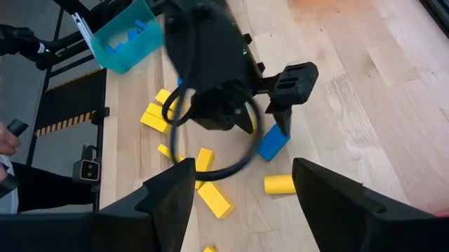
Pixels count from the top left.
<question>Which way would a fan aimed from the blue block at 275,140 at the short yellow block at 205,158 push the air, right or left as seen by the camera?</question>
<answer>Left.</answer>
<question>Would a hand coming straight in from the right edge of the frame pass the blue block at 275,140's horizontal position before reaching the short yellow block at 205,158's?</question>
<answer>Yes.</answer>
